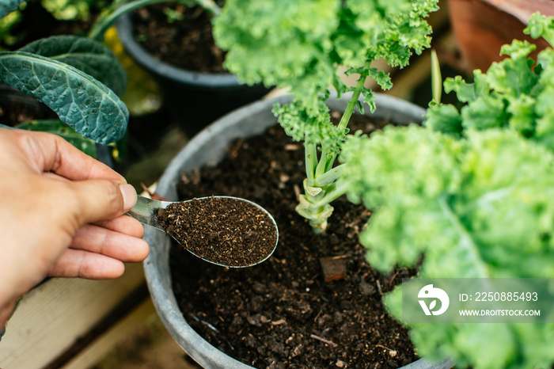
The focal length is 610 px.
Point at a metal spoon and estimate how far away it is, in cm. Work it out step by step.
Pixel: (152, 219)
Edge pixels: (130, 210), (275, 246)
Apparent size = sqrt((275 - 130)**2 + (246 - 210)**2) = 149 px
Actual size ~ 8.5 cm
Distance from the camera = focal length * actual size / apparent size = 610 * 8.5 / 149 = 34.8 cm
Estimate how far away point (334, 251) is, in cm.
37.0
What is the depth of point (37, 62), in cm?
33.5
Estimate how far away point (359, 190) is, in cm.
25.6
